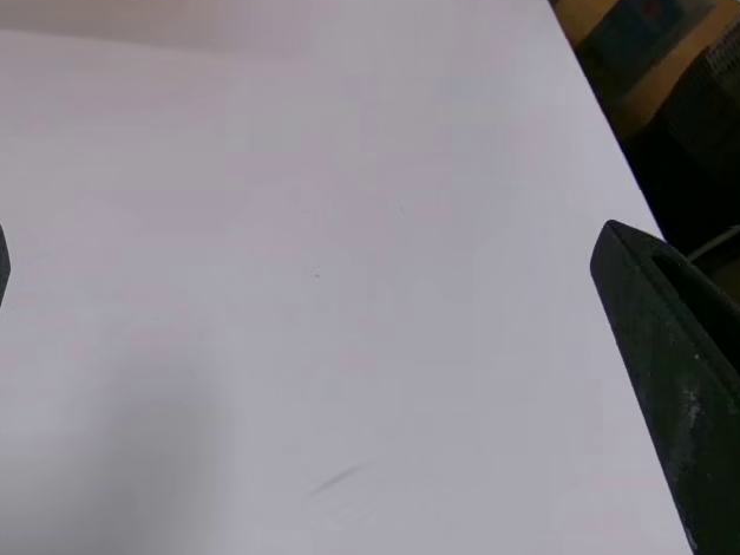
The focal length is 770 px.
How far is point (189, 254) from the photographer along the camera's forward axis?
0.940 ft

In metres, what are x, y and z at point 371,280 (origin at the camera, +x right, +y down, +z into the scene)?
(-0.001, 0.001, 0.316)

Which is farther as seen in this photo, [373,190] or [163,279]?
[373,190]

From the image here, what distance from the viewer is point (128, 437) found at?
24.0cm

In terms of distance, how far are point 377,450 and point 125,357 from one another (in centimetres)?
9.5

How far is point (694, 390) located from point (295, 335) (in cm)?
20.0

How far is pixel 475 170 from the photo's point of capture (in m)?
0.38

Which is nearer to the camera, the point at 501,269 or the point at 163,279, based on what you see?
the point at 163,279

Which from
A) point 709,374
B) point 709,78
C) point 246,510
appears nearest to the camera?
point 709,374

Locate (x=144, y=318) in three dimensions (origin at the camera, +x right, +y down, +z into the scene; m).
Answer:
(-0.081, 0.015, 0.265)

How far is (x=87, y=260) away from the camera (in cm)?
26.7

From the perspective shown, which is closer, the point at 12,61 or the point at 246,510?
the point at 246,510

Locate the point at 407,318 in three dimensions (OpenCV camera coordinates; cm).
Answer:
(1.4, 1.6, 31.3)

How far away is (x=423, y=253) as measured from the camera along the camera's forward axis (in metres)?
0.34

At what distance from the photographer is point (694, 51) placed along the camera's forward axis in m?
1.82

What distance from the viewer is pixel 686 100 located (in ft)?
4.90

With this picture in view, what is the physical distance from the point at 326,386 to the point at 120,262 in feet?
0.29

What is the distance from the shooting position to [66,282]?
0.26 meters

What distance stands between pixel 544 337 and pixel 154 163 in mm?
177

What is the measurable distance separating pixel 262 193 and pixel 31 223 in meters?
0.10

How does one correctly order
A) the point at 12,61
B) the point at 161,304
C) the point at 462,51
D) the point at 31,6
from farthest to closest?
the point at 462,51
the point at 31,6
the point at 12,61
the point at 161,304

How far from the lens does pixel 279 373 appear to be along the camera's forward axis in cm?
27.6

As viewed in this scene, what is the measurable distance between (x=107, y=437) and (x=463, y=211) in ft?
0.63
